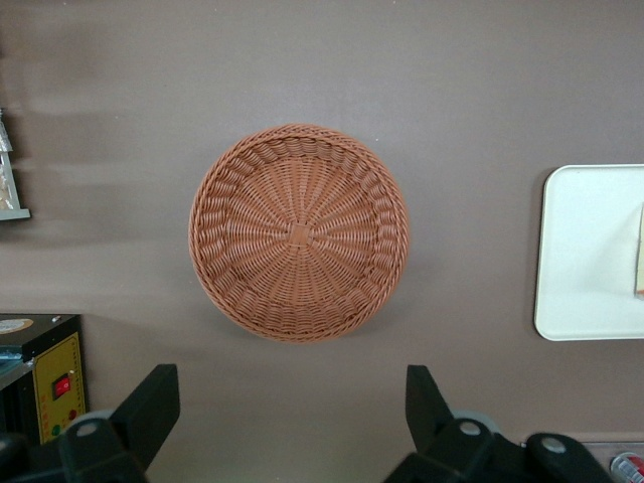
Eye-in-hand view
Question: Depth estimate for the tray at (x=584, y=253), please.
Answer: Looks like 582mm.

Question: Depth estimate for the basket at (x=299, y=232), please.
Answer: Looks like 565mm.

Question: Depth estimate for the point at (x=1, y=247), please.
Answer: Looks like 573mm.

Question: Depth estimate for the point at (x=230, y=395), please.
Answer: Looks like 616mm.

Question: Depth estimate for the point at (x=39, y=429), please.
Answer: Looks like 498mm.

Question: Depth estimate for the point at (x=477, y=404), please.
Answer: Looks like 622mm.

